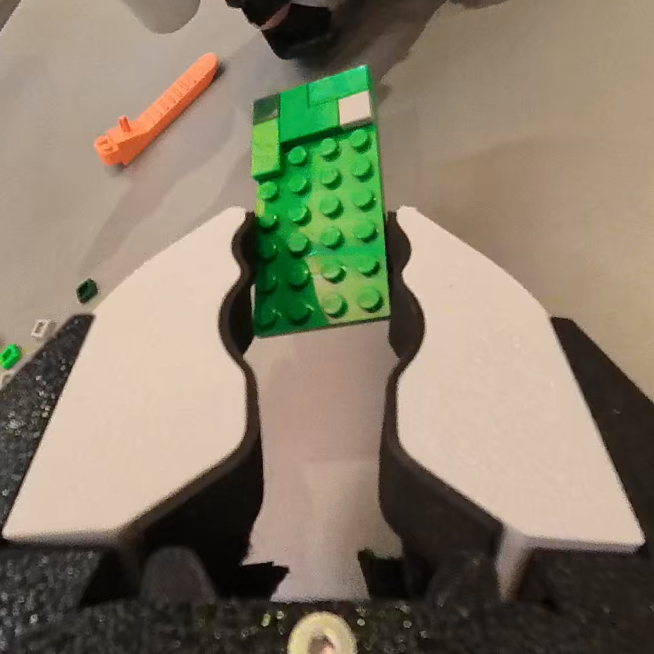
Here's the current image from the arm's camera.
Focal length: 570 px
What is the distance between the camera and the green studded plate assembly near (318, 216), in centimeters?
about 13.1 centimeters
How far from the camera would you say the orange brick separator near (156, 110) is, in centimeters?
about 25.9 centimeters
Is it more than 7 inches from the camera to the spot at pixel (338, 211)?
no
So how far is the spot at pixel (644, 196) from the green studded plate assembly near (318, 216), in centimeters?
about 9.0 centimeters
